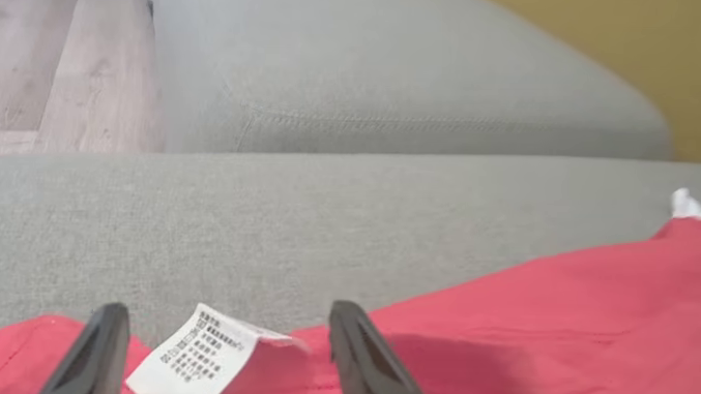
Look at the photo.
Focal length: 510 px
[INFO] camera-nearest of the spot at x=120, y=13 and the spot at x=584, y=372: The spot at x=584, y=372
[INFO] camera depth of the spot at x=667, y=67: 754 mm
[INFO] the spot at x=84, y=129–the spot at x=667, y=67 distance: 985 mm
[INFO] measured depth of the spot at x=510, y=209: 323 mm
